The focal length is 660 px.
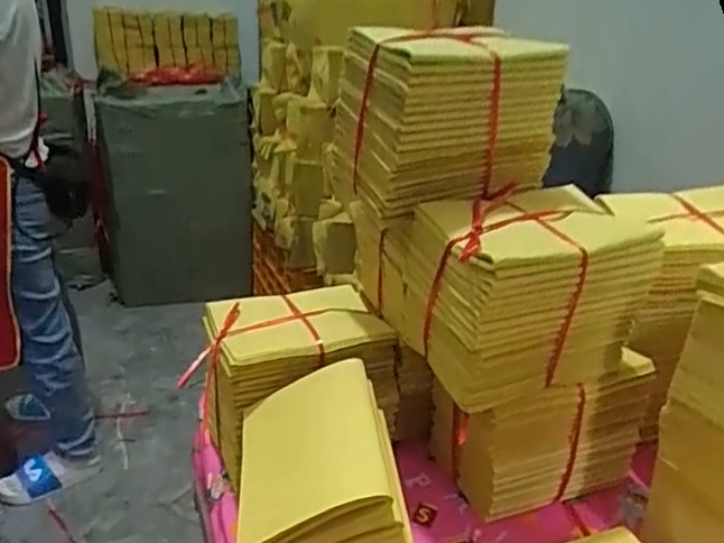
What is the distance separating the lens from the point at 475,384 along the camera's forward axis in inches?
19.90

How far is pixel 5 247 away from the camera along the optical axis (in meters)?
1.415

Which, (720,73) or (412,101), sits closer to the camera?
(412,101)

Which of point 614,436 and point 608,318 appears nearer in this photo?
point 608,318

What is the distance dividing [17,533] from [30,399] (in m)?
0.379

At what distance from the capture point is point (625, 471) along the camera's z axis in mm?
638

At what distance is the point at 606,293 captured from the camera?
0.514 metres

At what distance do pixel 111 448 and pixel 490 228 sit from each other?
58.38 inches

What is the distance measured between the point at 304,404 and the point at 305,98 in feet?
4.376

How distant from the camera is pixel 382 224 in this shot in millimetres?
577

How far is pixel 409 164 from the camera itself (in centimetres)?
53.0

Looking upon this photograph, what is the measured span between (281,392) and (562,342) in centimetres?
23.6

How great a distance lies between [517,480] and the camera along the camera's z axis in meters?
0.578

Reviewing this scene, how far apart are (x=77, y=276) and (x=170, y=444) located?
3.267 ft

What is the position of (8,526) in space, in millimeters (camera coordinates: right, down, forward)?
(-828, 597, 1550)

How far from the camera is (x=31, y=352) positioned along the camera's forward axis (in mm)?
1517

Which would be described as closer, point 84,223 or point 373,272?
point 373,272

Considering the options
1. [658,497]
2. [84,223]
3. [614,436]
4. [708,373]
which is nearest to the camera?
[708,373]

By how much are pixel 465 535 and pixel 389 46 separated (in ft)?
1.345

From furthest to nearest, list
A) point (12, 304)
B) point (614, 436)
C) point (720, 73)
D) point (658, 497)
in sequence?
point (720, 73), point (12, 304), point (614, 436), point (658, 497)

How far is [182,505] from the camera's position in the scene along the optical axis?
1561mm

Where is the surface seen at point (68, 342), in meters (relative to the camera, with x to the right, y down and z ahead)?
(-0.664, 0.161, 1.500)

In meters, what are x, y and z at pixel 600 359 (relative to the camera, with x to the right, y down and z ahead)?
(0.199, 0.073, 0.553)
